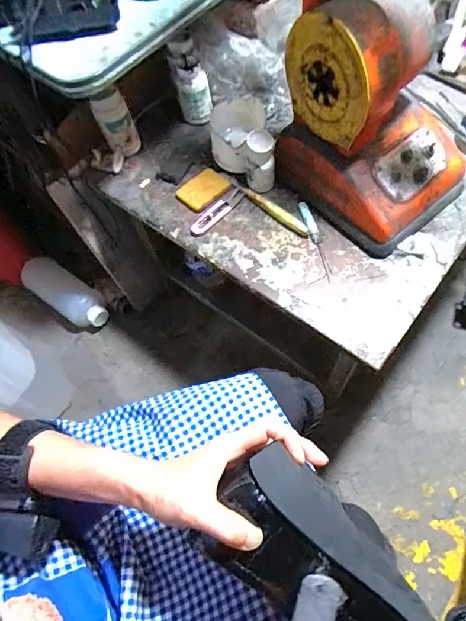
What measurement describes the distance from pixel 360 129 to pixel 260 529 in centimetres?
44.8

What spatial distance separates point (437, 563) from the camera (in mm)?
675

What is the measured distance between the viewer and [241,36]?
63.3 cm

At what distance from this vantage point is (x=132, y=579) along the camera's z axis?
13.37 inches

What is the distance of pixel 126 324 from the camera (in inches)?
38.76

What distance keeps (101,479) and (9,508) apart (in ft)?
0.269

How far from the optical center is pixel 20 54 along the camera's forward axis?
0.514 meters

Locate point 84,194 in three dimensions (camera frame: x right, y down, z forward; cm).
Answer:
(-23.7, -18.6, 70.2)

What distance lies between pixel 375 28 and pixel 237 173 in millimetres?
269

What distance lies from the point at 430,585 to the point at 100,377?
0.808 metres

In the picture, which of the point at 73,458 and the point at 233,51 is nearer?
the point at 73,458

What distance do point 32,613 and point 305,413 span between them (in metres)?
0.296

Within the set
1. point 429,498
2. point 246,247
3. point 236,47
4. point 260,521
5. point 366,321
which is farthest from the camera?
point 429,498

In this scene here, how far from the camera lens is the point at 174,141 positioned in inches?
27.17

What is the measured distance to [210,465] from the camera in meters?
0.288

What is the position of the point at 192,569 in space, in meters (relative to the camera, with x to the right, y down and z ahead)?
(-0.037, 0.238, 0.347)

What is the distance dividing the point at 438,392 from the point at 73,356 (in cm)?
82.9

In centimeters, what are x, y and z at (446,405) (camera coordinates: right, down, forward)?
(47.2, 20.9, 80.8)

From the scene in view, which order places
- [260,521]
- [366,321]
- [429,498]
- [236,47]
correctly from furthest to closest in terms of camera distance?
[429,498], [236,47], [366,321], [260,521]

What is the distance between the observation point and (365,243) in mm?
555

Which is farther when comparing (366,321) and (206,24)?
(206,24)

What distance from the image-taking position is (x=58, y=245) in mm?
965

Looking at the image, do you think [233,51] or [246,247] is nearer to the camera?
[246,247]
